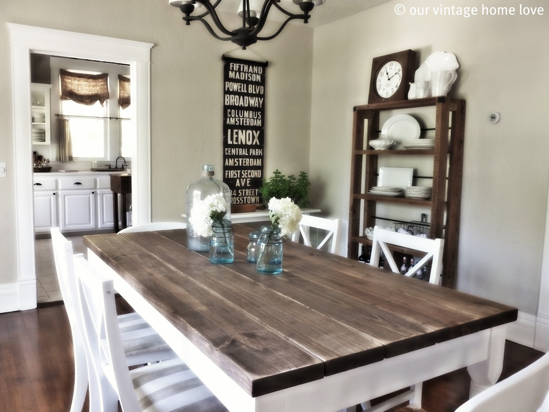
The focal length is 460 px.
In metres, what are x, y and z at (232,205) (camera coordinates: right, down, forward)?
(-0.39, -0.01, 4.31)

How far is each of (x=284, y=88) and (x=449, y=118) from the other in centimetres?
173

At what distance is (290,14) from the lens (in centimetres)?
209

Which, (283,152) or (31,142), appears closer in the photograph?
(31,142)

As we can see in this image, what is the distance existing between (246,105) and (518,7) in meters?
2.28

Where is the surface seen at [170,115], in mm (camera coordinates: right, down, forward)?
(-875, -759, 3916)

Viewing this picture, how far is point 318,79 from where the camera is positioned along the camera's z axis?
4.55 meters

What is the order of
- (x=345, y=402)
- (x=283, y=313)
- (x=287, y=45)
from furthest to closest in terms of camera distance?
(x=287, y=45) > (x=283, y=313) > (x=345, y=402)

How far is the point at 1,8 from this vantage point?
126 inches

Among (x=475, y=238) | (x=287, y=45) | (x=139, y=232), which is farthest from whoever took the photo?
(x=287, y=45)

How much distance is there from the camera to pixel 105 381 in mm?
1499

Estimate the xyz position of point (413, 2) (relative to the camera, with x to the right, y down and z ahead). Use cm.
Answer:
(106, -155, 354)

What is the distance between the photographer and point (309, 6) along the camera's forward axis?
205 centimetres

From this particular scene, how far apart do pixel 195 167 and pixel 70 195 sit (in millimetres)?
2826

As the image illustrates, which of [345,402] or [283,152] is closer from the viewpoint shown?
[345,402]

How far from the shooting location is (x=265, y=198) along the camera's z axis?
4.24 metres

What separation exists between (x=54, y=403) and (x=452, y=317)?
1847mm

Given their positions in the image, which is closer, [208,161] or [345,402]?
[345,402]

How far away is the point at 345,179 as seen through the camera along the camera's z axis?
14.0 feet

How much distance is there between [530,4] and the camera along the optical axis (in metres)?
2.85

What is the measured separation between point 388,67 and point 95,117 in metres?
5.02

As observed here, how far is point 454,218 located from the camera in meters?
3.24

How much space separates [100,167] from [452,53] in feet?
17.9
